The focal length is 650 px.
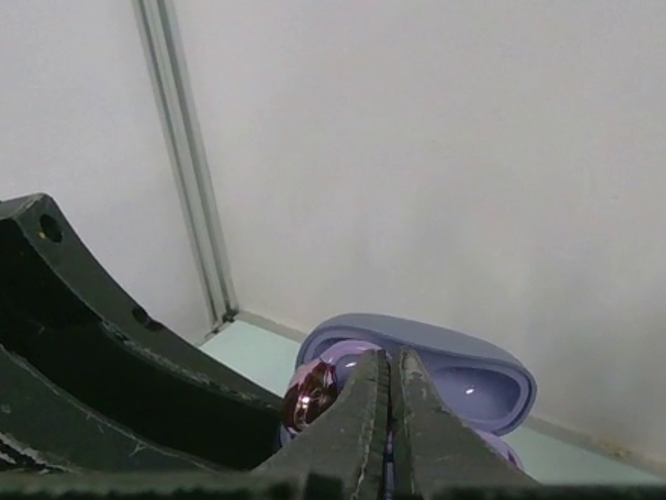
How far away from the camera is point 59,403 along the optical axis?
0.425 feet

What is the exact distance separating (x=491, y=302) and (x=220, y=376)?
0.512m

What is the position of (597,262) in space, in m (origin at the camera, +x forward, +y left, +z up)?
(0.557, -0.234, -0.011)

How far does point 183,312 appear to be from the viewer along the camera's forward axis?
899 millimetres

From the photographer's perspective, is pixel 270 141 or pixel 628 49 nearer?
pixel 628 49

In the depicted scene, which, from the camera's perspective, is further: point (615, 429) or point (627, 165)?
point (615, 429)

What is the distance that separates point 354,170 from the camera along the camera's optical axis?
686mm

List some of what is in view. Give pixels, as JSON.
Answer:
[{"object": "glossy earbud", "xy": [309, 399]}]

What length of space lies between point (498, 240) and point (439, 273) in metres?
0.084

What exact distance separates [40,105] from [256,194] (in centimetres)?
24.2

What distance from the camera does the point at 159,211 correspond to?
2.725 ft

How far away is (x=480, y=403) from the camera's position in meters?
0.165

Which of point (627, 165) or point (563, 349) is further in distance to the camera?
point (563, 349)

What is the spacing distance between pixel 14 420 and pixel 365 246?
0.611 meters

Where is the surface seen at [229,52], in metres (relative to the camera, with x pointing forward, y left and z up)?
(0.725, 0.109, 0.211)

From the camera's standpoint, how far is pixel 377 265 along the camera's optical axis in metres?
0.724

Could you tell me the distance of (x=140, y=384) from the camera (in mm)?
157

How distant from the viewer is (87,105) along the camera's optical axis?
2.387 feet
